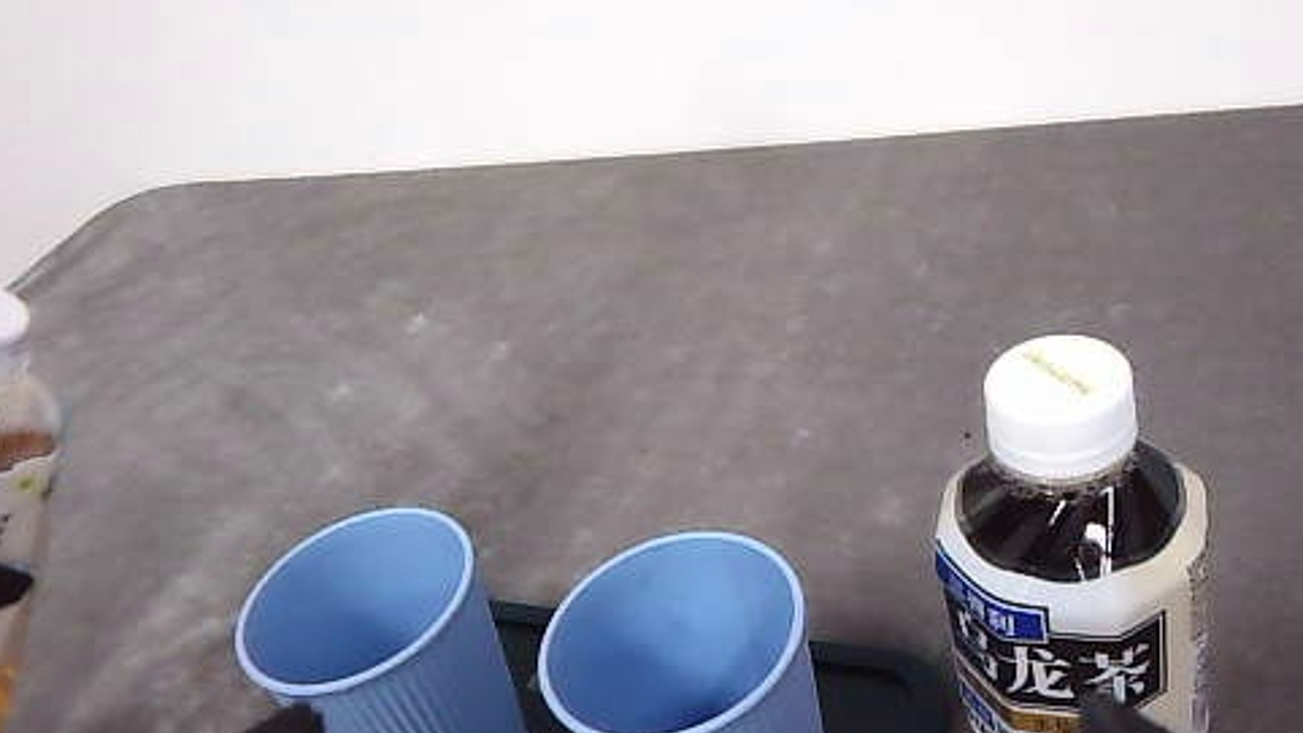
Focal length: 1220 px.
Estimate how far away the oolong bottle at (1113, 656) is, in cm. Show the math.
Physical size ≈ 5.6 cm
Endpoints: (954, 655), (1205, 658)
Apparent size = √((1205 - 954)² + (658 - 655)²) = 251 px
Depth = focal length · physical size / apparent size = 1220 · 5.6 / 251 = 27.2 cm
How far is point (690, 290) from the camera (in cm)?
70.0
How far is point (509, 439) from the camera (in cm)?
63.6
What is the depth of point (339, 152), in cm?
93.1
